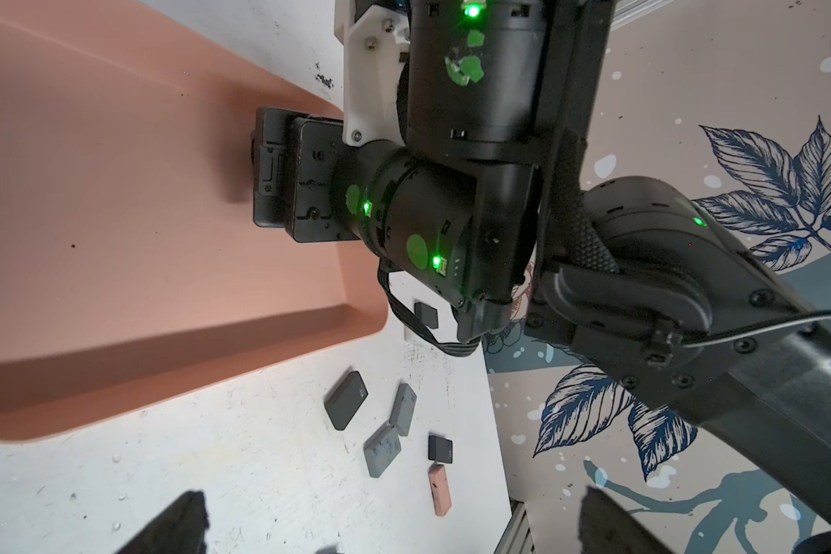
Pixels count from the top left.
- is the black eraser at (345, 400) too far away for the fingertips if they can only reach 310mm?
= No.
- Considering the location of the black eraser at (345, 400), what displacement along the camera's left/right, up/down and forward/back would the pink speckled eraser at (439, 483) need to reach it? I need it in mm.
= left 94, up 117, back 110
